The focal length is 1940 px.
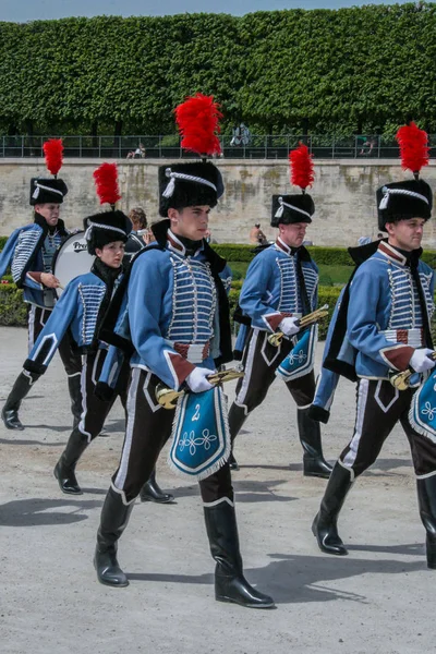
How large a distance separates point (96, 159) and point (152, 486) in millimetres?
51234

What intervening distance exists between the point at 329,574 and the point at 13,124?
6499cm

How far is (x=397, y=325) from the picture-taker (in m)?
8.98

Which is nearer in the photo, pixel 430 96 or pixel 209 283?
pixel 209 283

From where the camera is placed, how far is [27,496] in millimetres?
10797

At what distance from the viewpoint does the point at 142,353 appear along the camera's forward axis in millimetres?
7929

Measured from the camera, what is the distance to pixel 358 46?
6107 centimetres

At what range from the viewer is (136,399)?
8138 mm

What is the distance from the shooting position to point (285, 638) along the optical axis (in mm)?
7211

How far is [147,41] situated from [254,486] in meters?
56.5

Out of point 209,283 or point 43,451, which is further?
point 43,451

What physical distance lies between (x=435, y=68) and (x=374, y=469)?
48509 millimetres

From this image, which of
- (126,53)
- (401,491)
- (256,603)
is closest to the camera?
(256,603)

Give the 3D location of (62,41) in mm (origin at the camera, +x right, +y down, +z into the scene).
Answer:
(-5570, -10222, 69624)

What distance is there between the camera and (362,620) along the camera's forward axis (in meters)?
7.52

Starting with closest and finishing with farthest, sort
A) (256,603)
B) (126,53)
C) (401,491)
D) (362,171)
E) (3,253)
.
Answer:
(256,603)
(401,491)
(3,253)
(362,171)
(126,53)

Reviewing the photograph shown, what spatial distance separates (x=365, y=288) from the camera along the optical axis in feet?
29.2

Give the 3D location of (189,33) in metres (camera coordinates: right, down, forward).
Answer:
(-0.99, -10.09, 66.68)

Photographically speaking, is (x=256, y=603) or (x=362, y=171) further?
(x=362, y=171)

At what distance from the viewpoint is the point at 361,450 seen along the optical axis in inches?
351

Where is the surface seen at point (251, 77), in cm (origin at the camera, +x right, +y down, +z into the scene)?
(109, -818, 6373)

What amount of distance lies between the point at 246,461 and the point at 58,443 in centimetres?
146

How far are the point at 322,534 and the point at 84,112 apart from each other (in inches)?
2364
